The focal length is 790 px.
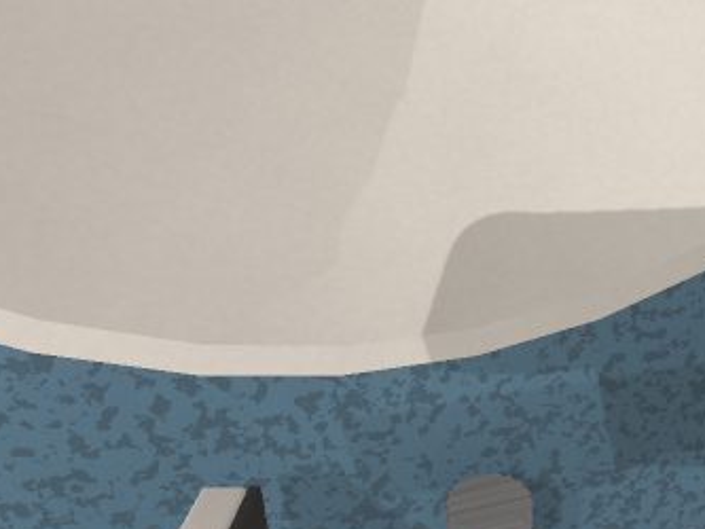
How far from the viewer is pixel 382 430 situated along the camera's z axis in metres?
0.12

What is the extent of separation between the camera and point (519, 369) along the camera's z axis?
12.4 cm

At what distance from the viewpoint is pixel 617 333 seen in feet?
0.41

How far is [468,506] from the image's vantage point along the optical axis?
0.412ft

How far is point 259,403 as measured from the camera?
119 mm

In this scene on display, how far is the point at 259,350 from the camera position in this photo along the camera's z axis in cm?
6.8

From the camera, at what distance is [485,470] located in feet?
0.43
